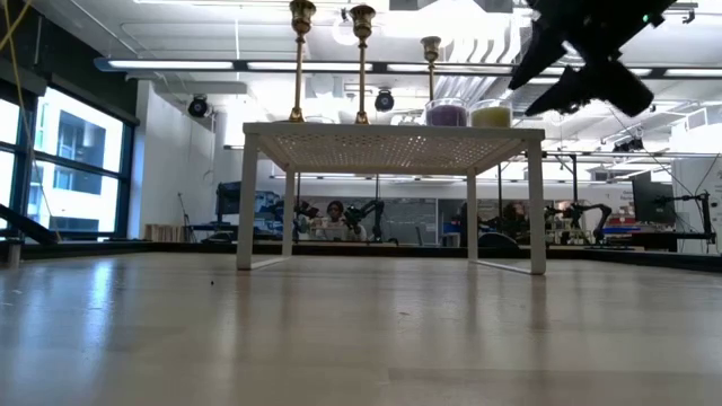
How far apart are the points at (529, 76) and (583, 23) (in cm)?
12.8
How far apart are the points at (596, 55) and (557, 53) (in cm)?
6.7
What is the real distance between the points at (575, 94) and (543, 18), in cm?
9.5
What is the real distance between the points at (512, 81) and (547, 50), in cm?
4.9
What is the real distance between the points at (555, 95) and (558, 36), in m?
0.08
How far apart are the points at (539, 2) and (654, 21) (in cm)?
11.4
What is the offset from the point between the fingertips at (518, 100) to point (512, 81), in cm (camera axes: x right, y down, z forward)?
-0.5, -2.5, 0.4
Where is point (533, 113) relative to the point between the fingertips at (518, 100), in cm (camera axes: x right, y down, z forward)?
0.9, 2.0, -1.9
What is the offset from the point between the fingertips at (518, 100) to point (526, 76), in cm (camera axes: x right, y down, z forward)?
1.0, -3.0, 0.0
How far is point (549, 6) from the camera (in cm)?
34.5
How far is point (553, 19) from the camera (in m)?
0.34
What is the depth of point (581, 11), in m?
0.32
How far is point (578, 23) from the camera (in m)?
0.33
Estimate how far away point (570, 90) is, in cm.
39.9
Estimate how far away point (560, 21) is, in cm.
34.0
